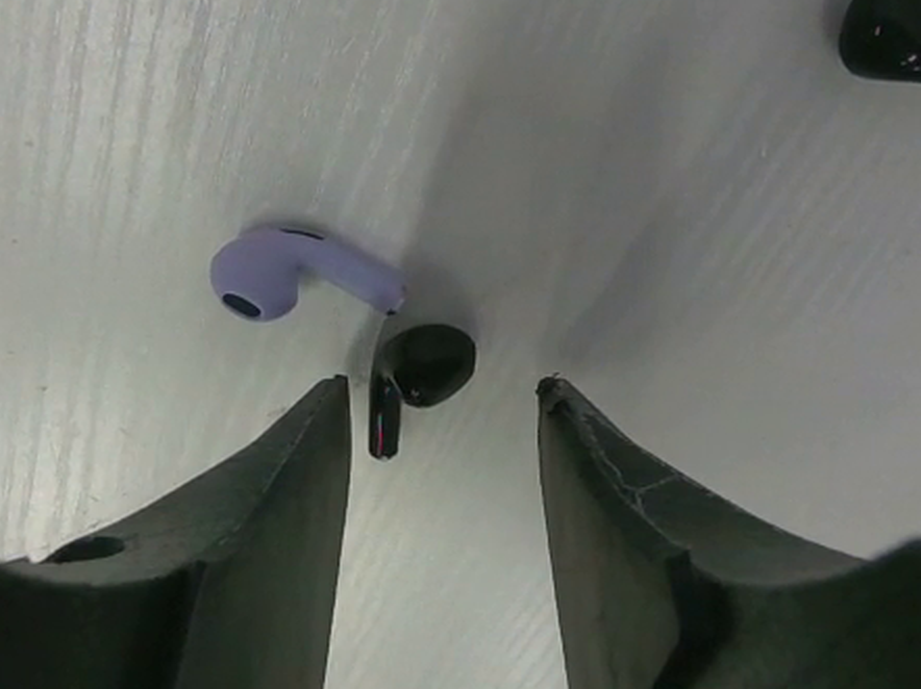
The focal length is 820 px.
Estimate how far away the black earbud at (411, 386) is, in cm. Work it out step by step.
True size: about 1.3 cm
Endpoints: (378, 354), (430, 405)
Size in pixels = sqrt((430 - 378)^2 + (405 - 354)^2) = 73 px
Depth = focal length * true size / size in pixels = 820 * 1.3 / 73 = 14.6 cm
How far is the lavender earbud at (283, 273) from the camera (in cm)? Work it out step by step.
True size: about 3.1 cm
Endpoints: (211, 273), (399, 273)
Size in pixels = 399 - 211 = 188 px
Depth = focal length * true size / size in pixels = 820 * 3.1 / 188 = 13.5 cm
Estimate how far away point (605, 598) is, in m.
0.083
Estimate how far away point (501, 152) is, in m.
0.133
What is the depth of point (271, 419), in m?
0.160
